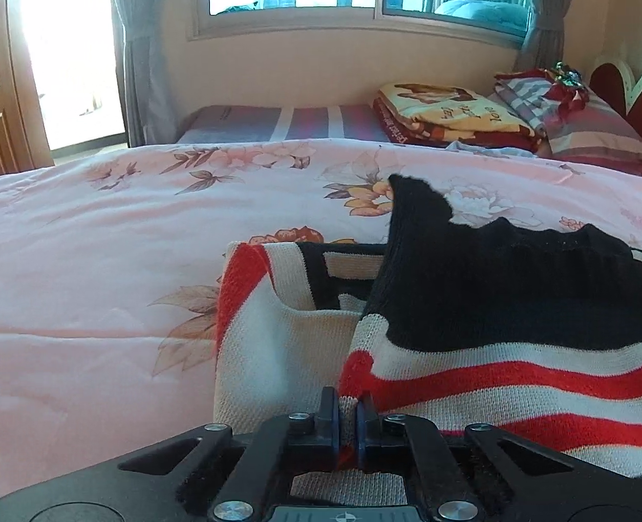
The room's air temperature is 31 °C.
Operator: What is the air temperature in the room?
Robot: 31 °C
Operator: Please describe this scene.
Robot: A black gripper reaches toward a striped knitted garment in black, red and cream, lying on a pink flowered bedspread. Behind it are a striped surface, a folded yellow patterned blanket and a plaid pillow beneath a window. A bright doorway and grey curtains are also in view.
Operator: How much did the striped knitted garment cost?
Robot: I can't tell the price of the knitted garment from the photo.
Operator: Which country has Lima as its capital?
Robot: Peru
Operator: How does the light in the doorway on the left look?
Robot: Very bright and overexposed.
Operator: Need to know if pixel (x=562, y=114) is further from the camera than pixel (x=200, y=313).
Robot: Yes
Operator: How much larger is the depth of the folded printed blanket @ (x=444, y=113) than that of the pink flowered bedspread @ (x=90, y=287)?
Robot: 95.5 cm
